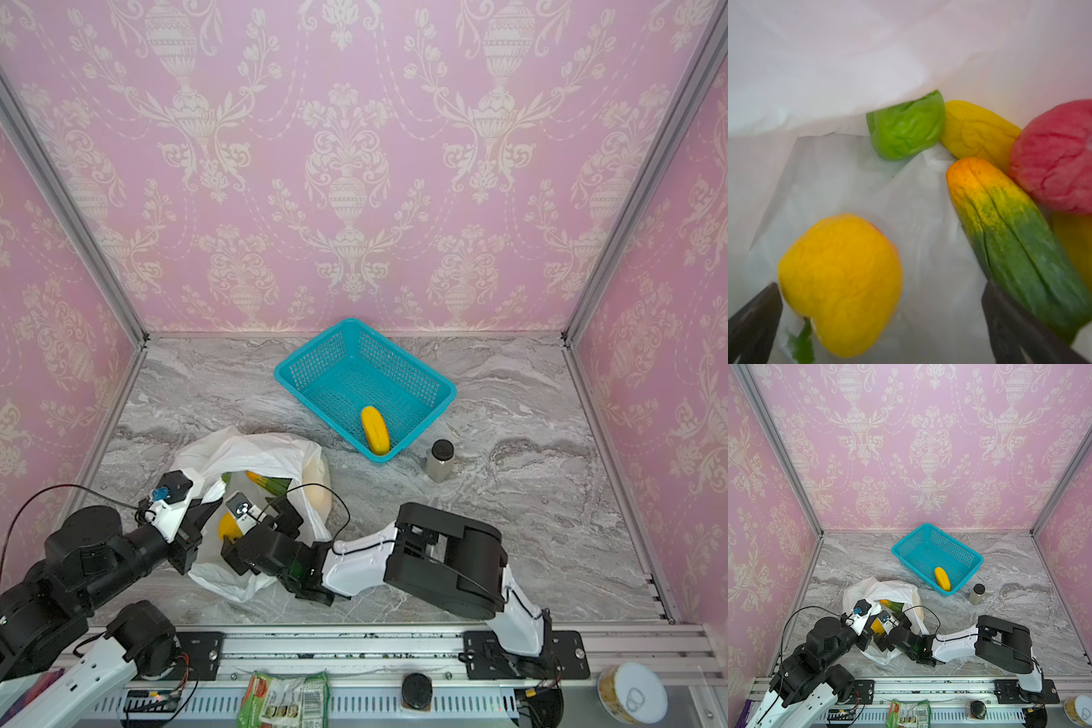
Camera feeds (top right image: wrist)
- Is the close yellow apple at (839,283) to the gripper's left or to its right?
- Left for the close yellow apple at (839,283).
